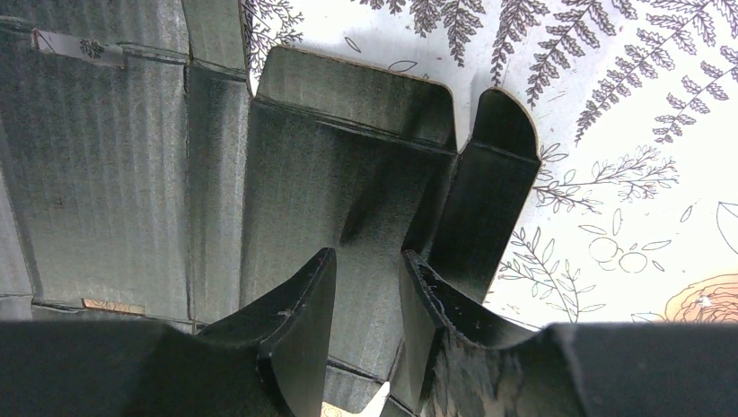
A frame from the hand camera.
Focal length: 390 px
[request] What's the depth to the surface at [601, 51]?
[reply] 11.0 cm
[request] Need depth of the surface at [2, 221] from the camera.
[reply] 18.1 cm
[request] Relative to the camera, is the surface at [396, 114] farther off than the surface at [98, 247]?
[reply] Nope
